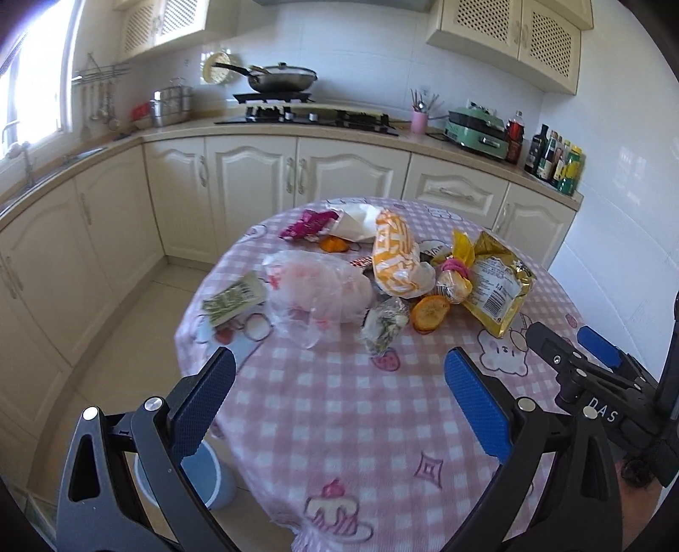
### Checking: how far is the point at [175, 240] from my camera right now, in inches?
47.5 in

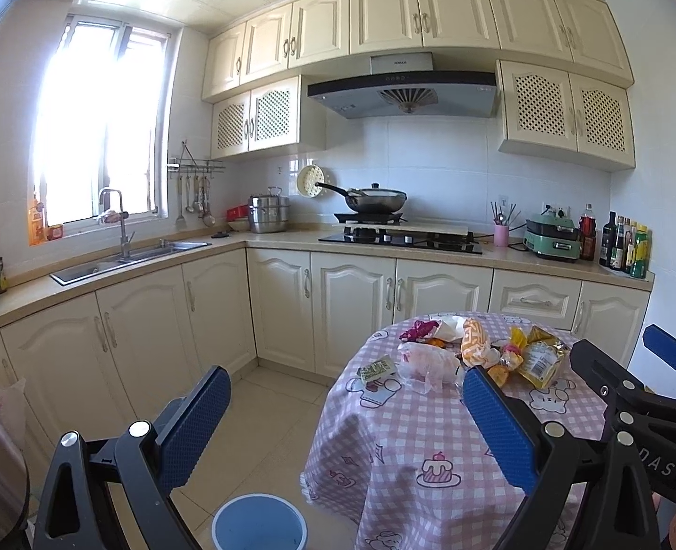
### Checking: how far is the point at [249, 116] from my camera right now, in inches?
63.5 in

